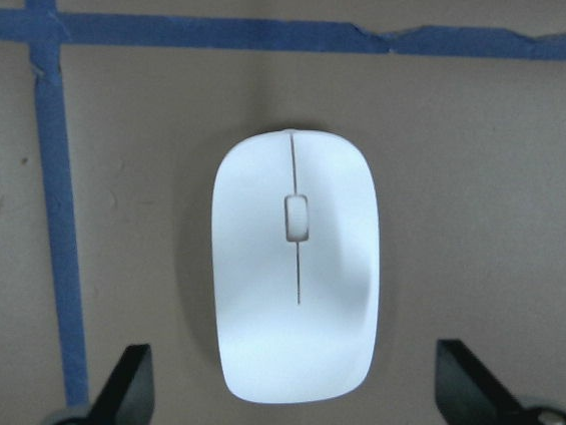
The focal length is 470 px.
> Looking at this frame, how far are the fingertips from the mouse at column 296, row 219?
46 mm.
